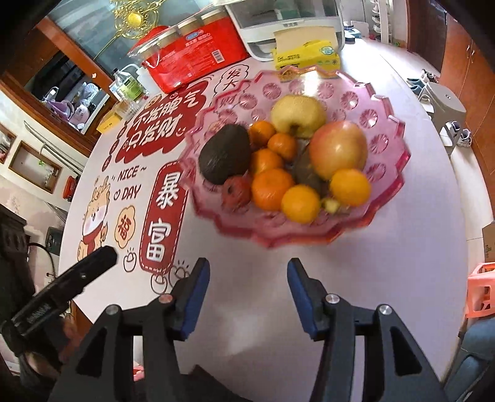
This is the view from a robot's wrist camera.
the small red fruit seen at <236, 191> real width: 2.9 centimeters.
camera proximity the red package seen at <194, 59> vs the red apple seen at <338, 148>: The red apple.
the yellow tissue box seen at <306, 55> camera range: 25.5 centimeters.
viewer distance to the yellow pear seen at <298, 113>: 19.8 centimeters.
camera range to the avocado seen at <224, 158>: 18.9 centimeters.
